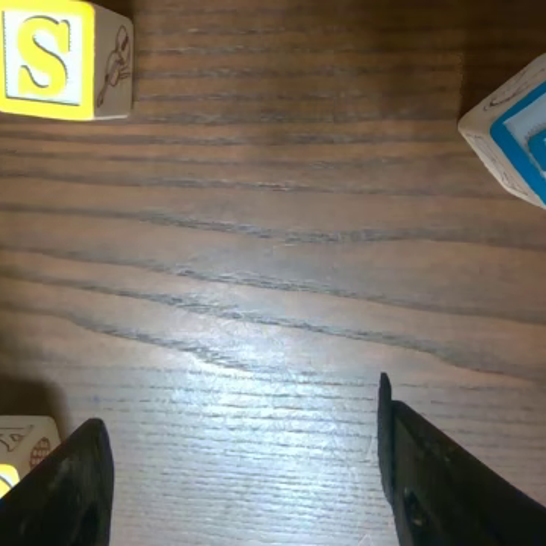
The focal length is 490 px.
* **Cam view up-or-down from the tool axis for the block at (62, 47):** up
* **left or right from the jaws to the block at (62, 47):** left
